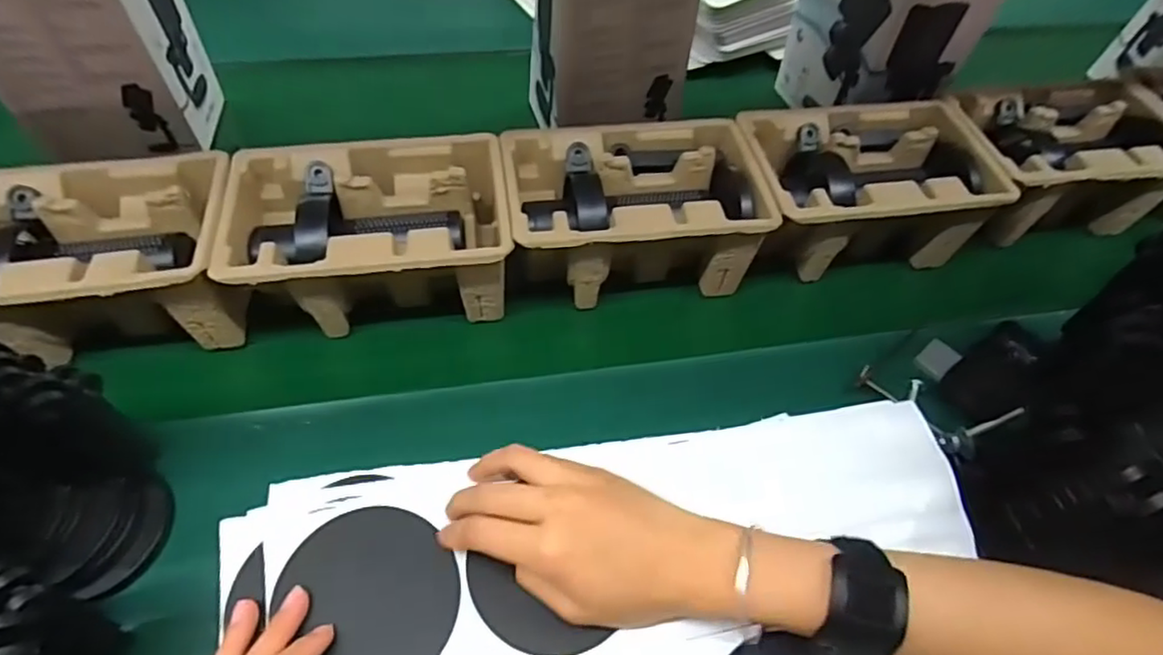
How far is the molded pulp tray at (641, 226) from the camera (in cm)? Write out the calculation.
Edges: (510, 226), (780, 210)
Actual span ≈ 25.2 cm
Span in the image = √((780 - 510)² + (226 - 210)²) = 270 px
Focal length ≈ 630 px
Distance = focal length × actual span / span in the image = 630 × 25.2 / 270 = 58.8 cm
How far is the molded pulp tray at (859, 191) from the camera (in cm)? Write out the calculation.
Edges: (735, 118), (1019, 193)
Actual span ≈ 29.1 cm
Span in the image = √((1019 - 735)² + (193 - 118)²) = 294 px
Distance = focal length × actual span / span in the image = 630 × 29.1 / 294 = 62.4 cm
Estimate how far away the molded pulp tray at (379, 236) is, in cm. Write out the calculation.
Edges: (207, 266), (514, 245)
Actual span ≈ 27.1 cm
Span in the image = √((514 - 207)² + (266 - 245)²) = 308 px
Distance = focal length × actual span / span in the image = 630 × 27.1 / 308 = 55.4 cm
